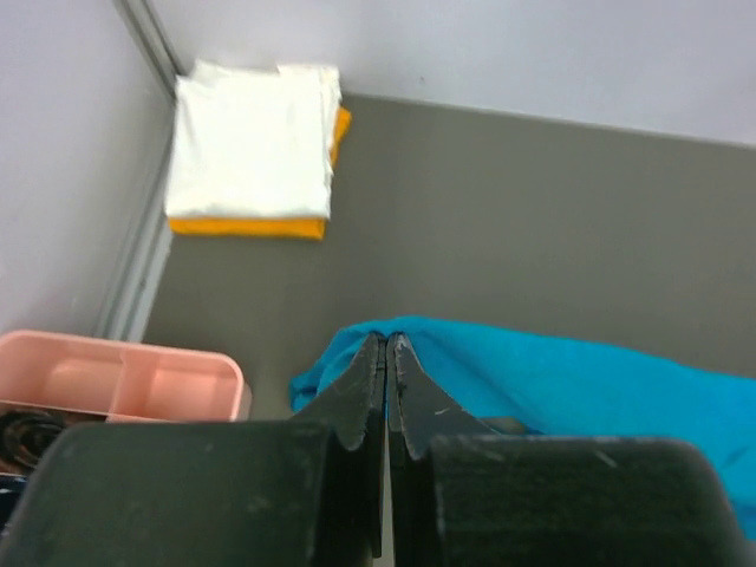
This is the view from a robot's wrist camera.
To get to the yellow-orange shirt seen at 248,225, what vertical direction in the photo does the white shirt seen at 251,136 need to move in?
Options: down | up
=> down
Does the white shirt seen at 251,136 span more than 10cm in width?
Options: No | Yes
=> Yes
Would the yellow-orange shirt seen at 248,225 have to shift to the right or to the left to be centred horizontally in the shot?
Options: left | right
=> right
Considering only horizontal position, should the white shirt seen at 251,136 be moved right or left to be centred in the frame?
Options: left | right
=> right
